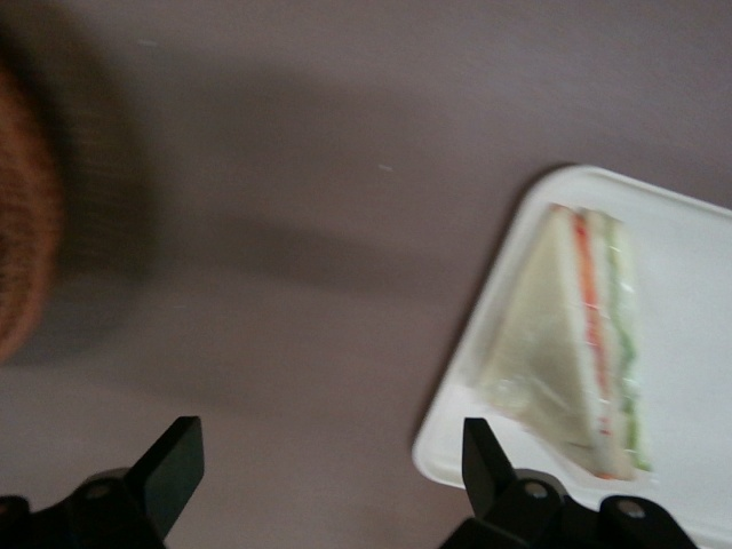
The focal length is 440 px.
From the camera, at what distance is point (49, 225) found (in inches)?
9.97

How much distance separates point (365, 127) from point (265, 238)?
0.10 metres

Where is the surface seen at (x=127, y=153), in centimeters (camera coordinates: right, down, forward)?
(-15.0, -7.9, 27.3)

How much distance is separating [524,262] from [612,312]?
69mm

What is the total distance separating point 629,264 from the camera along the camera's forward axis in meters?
0.29

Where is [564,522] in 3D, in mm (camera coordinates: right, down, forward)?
(44, 54, 98)

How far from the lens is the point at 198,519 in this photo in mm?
416

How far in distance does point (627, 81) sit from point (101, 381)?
0.42m

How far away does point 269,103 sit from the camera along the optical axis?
25.8 cm

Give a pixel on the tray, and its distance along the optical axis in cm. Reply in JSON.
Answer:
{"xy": [686, 263], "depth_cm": 28.7}

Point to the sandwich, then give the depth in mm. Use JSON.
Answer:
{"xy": [583, 343], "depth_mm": 285}

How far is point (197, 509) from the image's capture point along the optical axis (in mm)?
410

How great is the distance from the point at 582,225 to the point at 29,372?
423mm

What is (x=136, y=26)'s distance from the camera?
0.801ft

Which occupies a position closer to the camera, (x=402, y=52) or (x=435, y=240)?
(x=402, y=52)

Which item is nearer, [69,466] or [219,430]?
[219,430]

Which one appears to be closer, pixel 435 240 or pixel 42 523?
pixel 42 523

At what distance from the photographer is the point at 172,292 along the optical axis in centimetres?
31.4

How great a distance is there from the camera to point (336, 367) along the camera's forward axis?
0.34 meters
